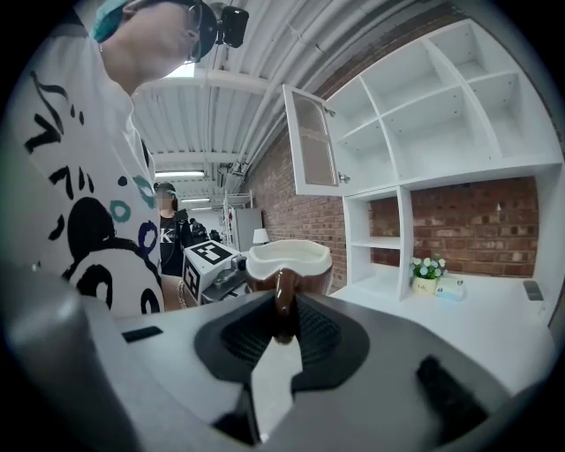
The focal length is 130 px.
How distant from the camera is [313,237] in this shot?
1.45m

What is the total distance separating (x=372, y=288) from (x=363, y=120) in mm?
1070

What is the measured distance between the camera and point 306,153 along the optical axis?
0.58 meters

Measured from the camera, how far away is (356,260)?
70.1cm

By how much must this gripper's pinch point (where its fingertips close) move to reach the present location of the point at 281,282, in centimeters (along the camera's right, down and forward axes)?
(0.6, -0.6, -0.7)

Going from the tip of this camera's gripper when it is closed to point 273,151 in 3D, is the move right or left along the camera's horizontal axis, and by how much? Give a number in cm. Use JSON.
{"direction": "left", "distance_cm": 16.6}

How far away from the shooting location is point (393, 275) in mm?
640

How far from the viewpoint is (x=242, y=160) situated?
2.75 m

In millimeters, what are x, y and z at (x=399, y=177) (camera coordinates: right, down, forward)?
(480, -188, 430)

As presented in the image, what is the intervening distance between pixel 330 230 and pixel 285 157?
128.8cm

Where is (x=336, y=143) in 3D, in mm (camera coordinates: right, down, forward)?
(312, -465, 676)

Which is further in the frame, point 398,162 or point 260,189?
point 260,189

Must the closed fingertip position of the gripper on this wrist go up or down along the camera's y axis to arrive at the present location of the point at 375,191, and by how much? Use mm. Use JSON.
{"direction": "up", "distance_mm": 199}

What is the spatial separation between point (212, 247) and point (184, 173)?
3.89m

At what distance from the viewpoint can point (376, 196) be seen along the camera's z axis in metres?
0.60

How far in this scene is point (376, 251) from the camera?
0.77 meters

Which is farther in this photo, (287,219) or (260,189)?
(260,189)

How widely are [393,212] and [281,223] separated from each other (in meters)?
1.61

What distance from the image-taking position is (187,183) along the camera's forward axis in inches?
144.61

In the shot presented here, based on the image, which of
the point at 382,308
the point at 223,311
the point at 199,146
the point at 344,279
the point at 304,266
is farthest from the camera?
the point at 199,146

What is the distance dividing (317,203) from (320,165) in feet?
2.53

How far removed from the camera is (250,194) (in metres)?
3.42

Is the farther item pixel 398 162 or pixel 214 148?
pixel 214 148

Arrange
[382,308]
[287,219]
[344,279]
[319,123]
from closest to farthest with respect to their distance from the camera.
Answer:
[382,308], [319,123], [344,279], [287,219]

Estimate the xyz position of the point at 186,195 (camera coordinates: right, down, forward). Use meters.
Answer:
(-3.212, -0.932, 3.839)

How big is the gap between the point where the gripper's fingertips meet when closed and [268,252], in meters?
0.03

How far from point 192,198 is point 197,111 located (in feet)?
9.92
